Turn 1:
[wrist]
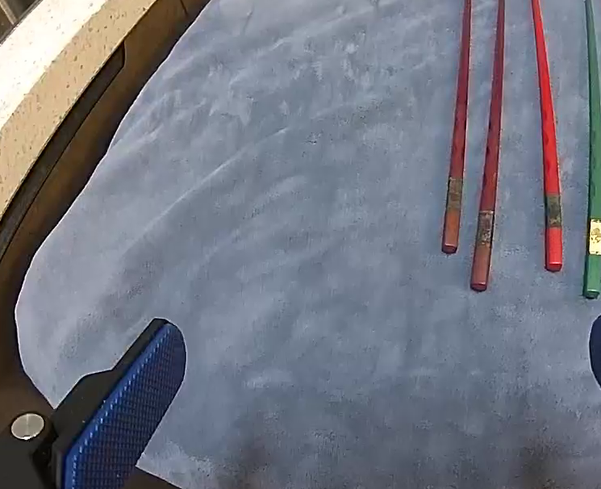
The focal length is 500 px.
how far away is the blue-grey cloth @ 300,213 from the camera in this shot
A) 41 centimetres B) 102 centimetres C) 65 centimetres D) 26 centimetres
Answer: D
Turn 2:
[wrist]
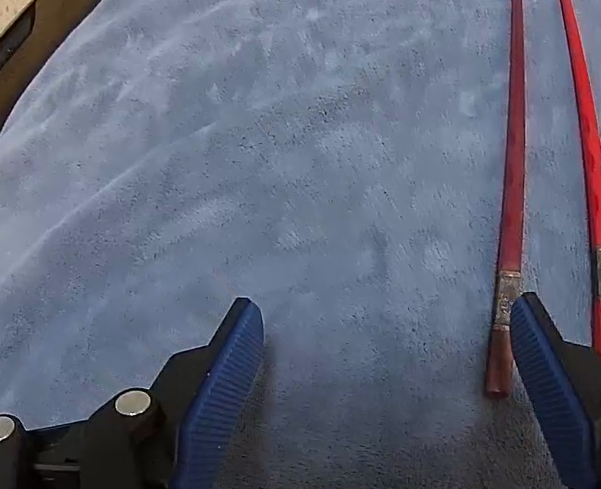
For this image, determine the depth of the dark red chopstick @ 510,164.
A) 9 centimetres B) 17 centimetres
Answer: B
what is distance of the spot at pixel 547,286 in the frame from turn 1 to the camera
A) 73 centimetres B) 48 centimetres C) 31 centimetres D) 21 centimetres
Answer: D
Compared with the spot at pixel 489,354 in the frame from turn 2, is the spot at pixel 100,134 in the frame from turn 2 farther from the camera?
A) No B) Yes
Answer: B
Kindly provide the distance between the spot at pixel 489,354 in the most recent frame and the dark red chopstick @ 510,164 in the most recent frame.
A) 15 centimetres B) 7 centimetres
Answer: B
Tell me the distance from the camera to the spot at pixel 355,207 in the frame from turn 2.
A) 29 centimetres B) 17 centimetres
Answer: B
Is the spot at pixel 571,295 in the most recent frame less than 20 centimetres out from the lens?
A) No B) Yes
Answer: B
